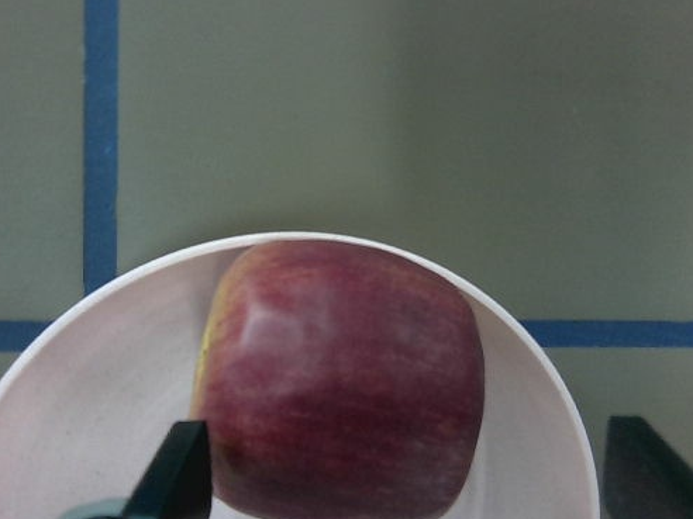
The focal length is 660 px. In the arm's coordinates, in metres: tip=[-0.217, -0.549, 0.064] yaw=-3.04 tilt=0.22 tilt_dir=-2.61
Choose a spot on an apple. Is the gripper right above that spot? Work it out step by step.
Apple: pixel (340, 388)
Where the gripper would land: (406, 436)
Offset right in the picture ≈ -0.017 m
Offset up in the picture ≈ 0.014 m
Picture right, in the arm's axes = (cos(yaw), sin(yaw)) = (cos(-3.04), sin(-3.04)) = (-0.995, -0.101)
Picture up, in the arm's axes = (-sin(yaw), cos(yaw)) = (0.101, -0.995)
Move = offset right × picture right + offset up × picture up = -0.017 × (-0.995, -0.101) + 0.014 × (0.101, -0.995) = (0.018, -0.012) m
Goal = tip + move = (-0.217, -0.549) + (0.018, -0.012) = (-0.199, -0.561) m
Distance to move = √(0.018² + (-0.012)²) = 0.022 m
Lined up (within 0.02 m)? 0.022 ≥ 0.02, so no
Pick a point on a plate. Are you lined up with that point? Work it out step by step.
Plate: pixel (76, 417)
Where the gripper would land: (406, 436)
Offset right in the picture ≈ -0.087 m
Offset up in the picture ≈ -0.005 m (measured parallel to the ground, though from here the point appears above the landing spot)
Picture right, in the arm's axes = (cos(yaw), sin(yaw)) = (cos(-3.04), sin(-3.04)) = (-0.995, -0.101)
Picture up, in the arm's axes = (-sin(yaw), cos(yaw)) = (0.101, -0.995)
Move = offset right × picture right + offset up × picture up = -0.087 × (-0.995, -0.101) + (-0.005) × (0.101, -0.995) = (0.086, 0.014) m
Goal = tip + move = (-0.217, -0.549) + (0.086, 0.014) = (-0.131, -0.535) m
Distance to move = √(0.086² + 0.014²) = 0.087 m
Lined up (within 0.02 m)? 0.087 ≥ 0.02, so no
